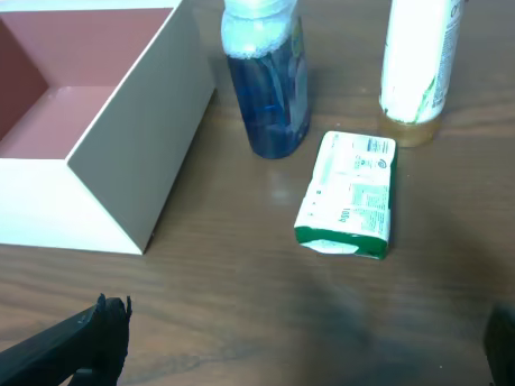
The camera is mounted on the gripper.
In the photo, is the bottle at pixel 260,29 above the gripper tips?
Yes.

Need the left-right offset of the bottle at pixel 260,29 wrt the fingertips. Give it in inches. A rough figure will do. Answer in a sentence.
In the left-right direction, the bottle at pixel 260,29 is displaced from the claw by 1 in left.

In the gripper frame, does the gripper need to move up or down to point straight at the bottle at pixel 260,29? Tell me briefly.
Move the gripper up.

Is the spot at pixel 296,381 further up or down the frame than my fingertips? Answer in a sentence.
The spot at pixel 296,381 is further down in the frame.

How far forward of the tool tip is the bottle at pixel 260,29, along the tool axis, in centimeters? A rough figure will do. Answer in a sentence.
The gripper's remaining advance to be level with the bottle at pixel 260,29 is 17 cm.

